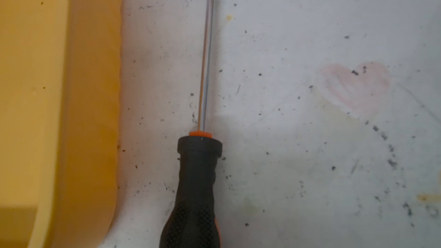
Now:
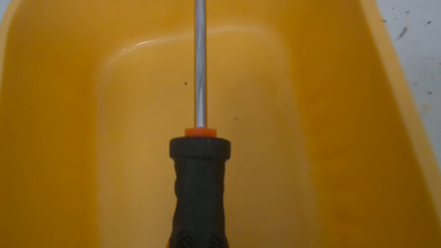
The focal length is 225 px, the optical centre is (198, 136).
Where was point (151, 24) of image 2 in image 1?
out of view
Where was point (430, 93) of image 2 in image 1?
[236, 4]
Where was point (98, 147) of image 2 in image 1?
out of view
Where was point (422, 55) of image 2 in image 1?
out of view
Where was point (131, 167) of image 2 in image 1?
out of view
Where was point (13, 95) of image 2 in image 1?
out of view
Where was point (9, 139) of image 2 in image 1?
out of view
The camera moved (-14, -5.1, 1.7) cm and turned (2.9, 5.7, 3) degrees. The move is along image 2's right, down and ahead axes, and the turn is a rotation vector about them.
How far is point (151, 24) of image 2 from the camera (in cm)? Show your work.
In image 1: out of view, so can't triangulate
Estimated depth ≈ 15.4 cm
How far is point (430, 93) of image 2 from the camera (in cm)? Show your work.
In image 1: (236, 4)
Lens distortion: small, but non-square pixels can throw off triangulation
Estimated depth ≈ 14.1 cm
